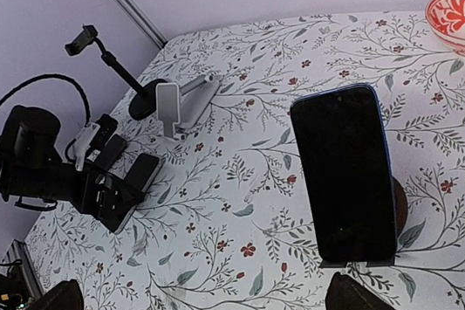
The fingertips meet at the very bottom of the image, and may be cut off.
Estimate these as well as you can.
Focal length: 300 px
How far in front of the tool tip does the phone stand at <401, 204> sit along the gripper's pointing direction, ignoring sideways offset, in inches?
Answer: Roughly 4.8 in.
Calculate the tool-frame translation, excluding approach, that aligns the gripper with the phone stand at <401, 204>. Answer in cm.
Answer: Right 18.5 cm, then down 5.8 cm.
